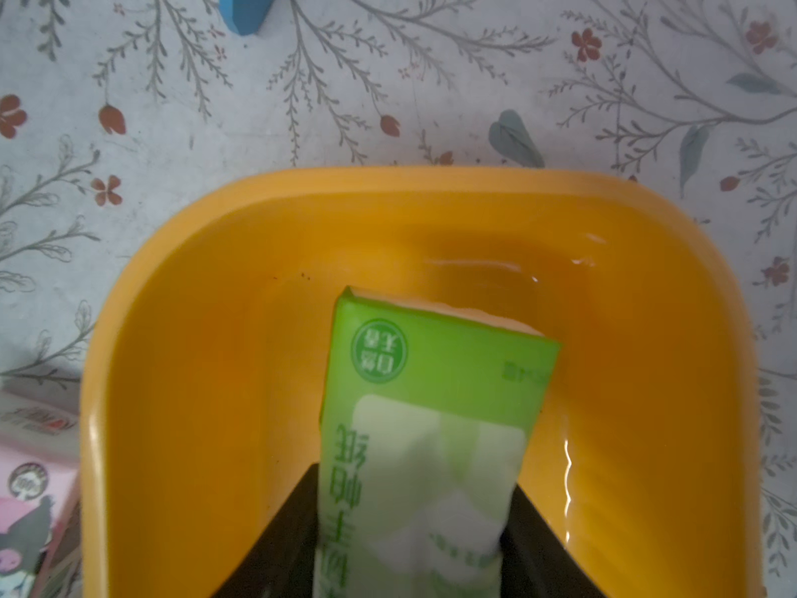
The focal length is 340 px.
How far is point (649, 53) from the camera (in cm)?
15.8
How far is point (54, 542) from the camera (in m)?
0.111
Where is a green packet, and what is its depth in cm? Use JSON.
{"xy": [437, 374], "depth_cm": 6.9}
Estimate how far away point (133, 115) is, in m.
0.135
